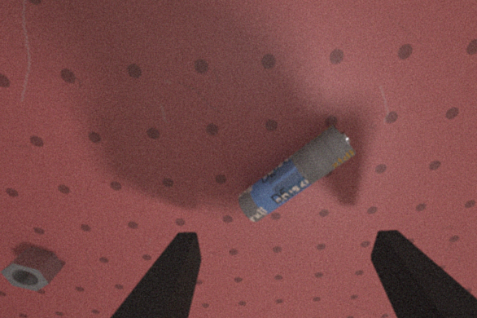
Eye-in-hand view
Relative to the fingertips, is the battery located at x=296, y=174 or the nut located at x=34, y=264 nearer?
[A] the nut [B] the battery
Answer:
B
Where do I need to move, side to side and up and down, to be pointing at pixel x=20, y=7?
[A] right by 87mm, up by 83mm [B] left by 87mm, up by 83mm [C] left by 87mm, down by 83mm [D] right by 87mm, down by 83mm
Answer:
B
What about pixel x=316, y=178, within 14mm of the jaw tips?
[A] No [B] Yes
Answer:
A
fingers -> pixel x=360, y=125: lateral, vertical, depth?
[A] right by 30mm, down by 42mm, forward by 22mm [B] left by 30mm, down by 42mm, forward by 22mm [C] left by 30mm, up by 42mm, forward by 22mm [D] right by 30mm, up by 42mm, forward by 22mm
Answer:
D
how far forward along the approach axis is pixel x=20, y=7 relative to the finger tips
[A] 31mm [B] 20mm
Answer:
B
